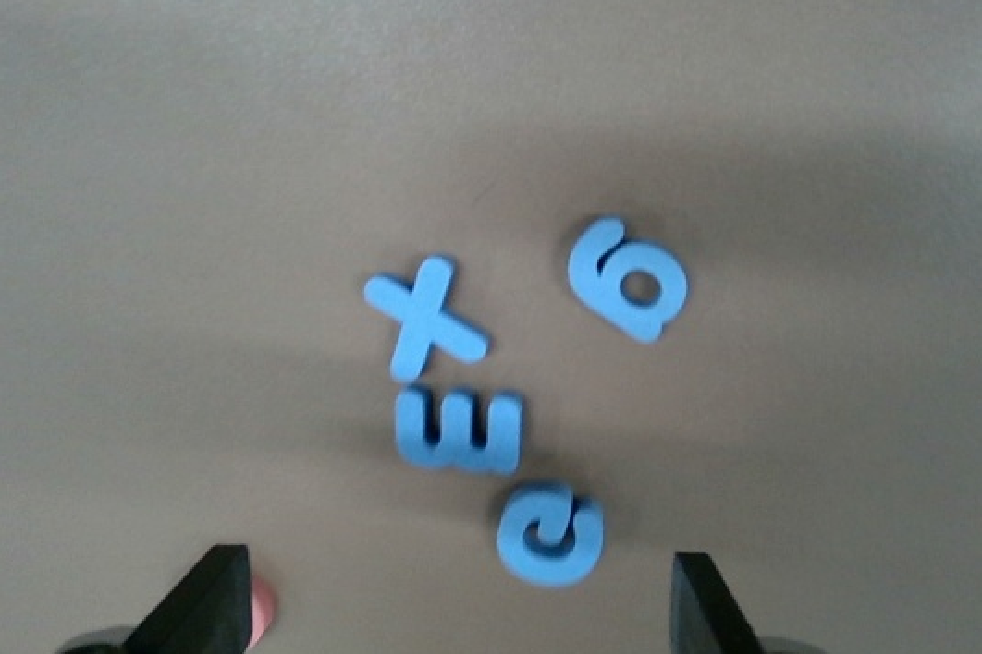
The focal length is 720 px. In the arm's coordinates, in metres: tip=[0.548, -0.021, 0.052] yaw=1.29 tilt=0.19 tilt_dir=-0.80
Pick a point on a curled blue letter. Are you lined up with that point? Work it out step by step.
Curled blue letter: pixel (552, 529)
Going straight down, the gripper lands at: (488, 479)
Error right in the picture ≈ 0.019 m
Error up in the picture ≈ -0.016 m
Picture right, in the arm's axes = (cos(yaw), sin(yaw)) = (cos(1.29), sin(1.29)) = (0.277, 0.961)
Picture up, in the arm's axes = (-sin(yaw), cos(yaw)) = (-0.961, 0.277)
Move = error right × picture right + error up × picture up = 0.019 × (0.277, 0.961) + (-0.016) × (-0.961, 0.277) = (0.021, 0.014) m
New position = tip + move = (0.548, -0.021) + (0.021, 0.014) = (0.569, -0.007) m
Distance to move = √(0.021² + 0.014²) = 0.025 m
Lined up (within 0.02 m)? 0.025 ≥ 0.02, so no
